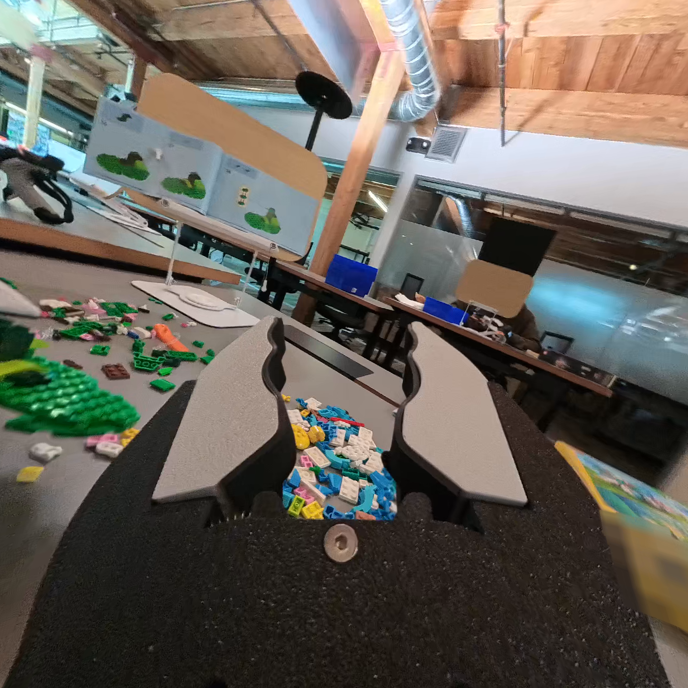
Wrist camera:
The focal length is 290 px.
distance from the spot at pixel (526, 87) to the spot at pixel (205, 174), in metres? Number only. 4.30
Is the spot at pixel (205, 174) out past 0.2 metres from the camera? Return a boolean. True
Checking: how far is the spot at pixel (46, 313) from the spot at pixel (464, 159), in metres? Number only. 4.37
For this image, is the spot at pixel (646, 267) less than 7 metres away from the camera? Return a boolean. True
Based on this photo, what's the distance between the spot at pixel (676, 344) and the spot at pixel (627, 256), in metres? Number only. 0.98
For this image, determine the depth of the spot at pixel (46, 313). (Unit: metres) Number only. 0.33
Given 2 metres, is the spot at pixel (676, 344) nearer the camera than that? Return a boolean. False
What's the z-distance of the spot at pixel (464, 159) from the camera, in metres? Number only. 3.59
